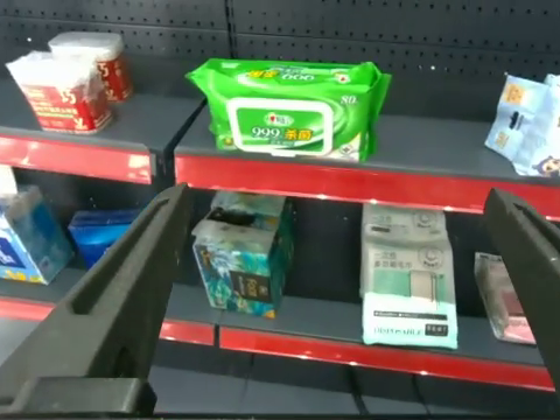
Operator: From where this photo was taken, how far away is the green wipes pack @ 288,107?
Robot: 16.0 in
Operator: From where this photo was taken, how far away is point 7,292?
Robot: 30.8 in
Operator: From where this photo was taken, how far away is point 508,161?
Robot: 17.9 in
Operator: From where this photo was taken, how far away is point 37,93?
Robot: 18.6 in
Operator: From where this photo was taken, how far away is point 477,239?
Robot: 33.3 in
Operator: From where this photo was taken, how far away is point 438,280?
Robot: 27.5 in
